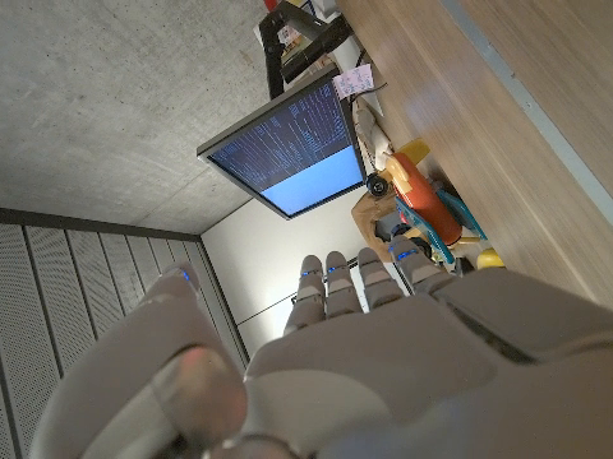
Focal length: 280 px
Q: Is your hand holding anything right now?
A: No, it looks empty
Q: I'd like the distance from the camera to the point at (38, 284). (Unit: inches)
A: The range from the camera to the point at (38, 284) is 46.4 in.
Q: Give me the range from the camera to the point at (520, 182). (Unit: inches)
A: The distance between the lens and the point at (520, 182) is 12.9 in.
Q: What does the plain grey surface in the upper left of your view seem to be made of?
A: Concrete
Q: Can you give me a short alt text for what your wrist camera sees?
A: A grey robot hand reaches out beside a wooden surface with a lit screen and colourful clutter, seen at a tilted angle.
